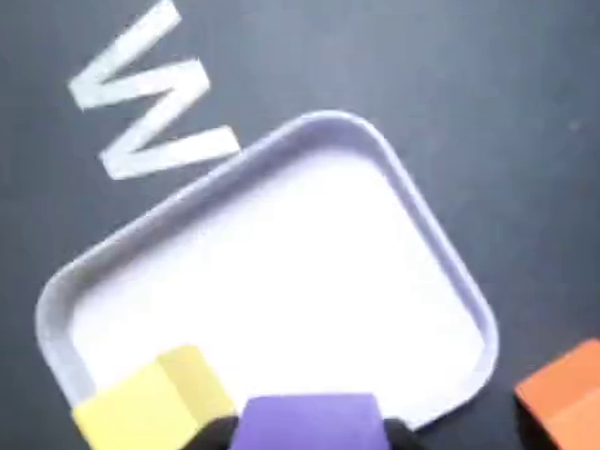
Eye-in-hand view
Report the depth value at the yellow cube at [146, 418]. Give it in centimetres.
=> approx. 12.3cm
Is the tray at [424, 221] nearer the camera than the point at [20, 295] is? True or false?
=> true
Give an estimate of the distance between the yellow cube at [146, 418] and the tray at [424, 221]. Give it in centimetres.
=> approx. 9.7cm
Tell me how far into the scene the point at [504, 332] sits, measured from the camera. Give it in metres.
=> approx. 0.139m
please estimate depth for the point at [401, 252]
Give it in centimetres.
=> approx. 14.3cm
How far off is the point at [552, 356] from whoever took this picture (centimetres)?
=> approx. 13.8cm
